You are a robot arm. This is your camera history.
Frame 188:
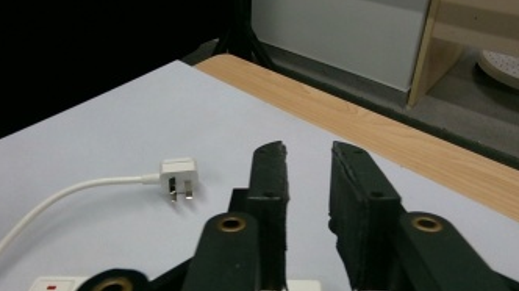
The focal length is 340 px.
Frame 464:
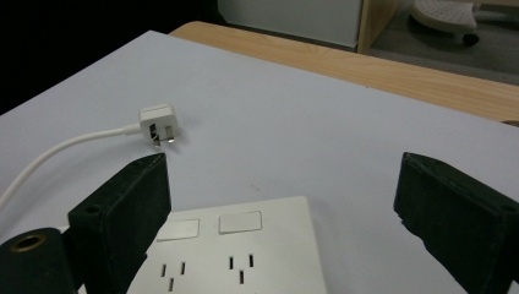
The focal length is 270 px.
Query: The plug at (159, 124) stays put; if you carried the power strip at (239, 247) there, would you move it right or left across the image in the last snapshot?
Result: left
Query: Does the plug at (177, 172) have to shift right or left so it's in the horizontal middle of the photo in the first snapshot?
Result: right
